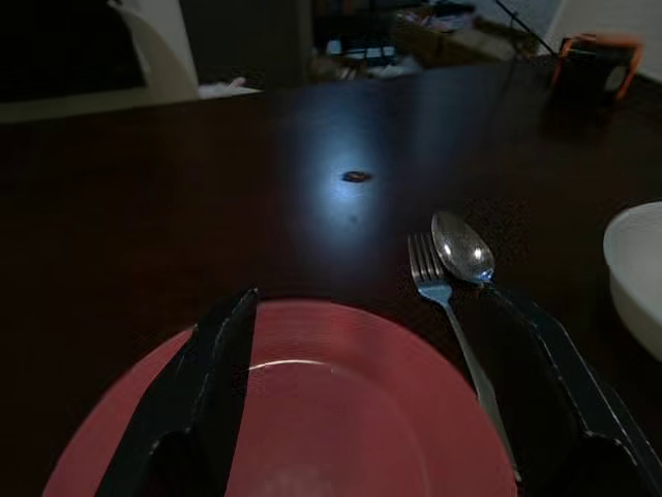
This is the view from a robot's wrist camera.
Q: What's the distance from my viewpoint to the surface at (28,360), in cm?
A: 25.4 cm.
Q: As seen in the photo, which lies farther from the camera: the surface at (389,352) or the surface at (535,181)?
A: The surface at (535,181).
Q: Which is farther from the spot the photo was taken from, the surface at (520,272) or the surface at (347,353)?
A: The surface at (520,272).
Q: distance from camera to the surface at (344,182), in cm?
A: 42.4 cm.
Q: Range to the surface at (48,274), in cm?
A: 31.8 cm.
Q: How much is the distance from the surface at (535,181) to the surface at (389,352), in cm?
A: 29.3 cm.
Q: Q: distance between the surface at (28,360) and the surface at (520,272), in cm?
A: 33.2 cm.
